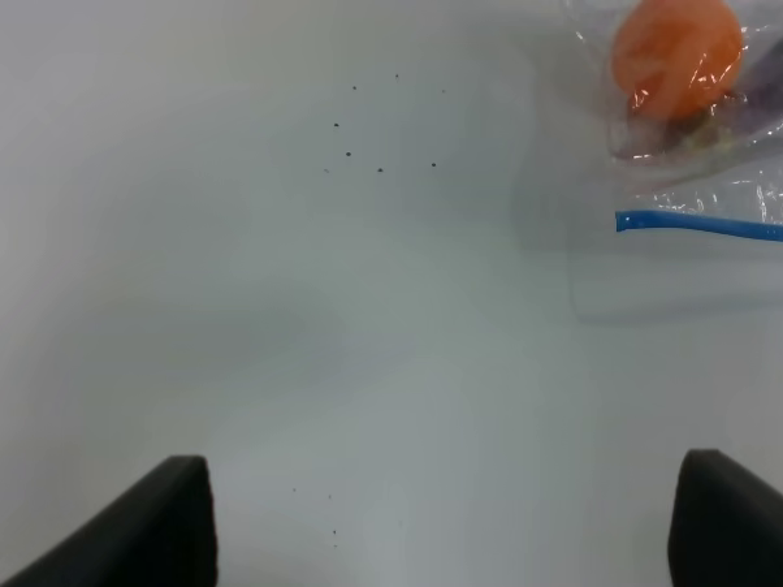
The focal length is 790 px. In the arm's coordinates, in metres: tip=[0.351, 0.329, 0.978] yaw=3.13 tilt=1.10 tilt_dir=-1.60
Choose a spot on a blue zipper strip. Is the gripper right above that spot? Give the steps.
Blue zipper strip: at (631, 220)
Where the gripper would land: below the image
Offset right in the image ≈ 0.133 m
Offset up in the image ≈ 0.294 m
Image right, in the arm's axes = (cos(yaw), sin(yaw)) = (cos(3.13), sin(3.13)) = (-1.000, 0.012)
Image up, in the arm's axes = (-sin(yaw), cos(yaw)) = (-0.012, -1.000)
Move = offset right · image right + offset up · image up = 0.133 · (-1.000, 0.012) + 0.294 · (-0.012, -1.000) = (-0.137, -0.292) m
Goal = tip + move = (0.351, 0.329) + (-0.137, -0.292) = (0.214, 0.037) m
Length of the move = √((-0.137)² + (-0.292)²) = 0.323 m
Lined up (within 0.02 m)? 0.323 ≥ 0.02, so no
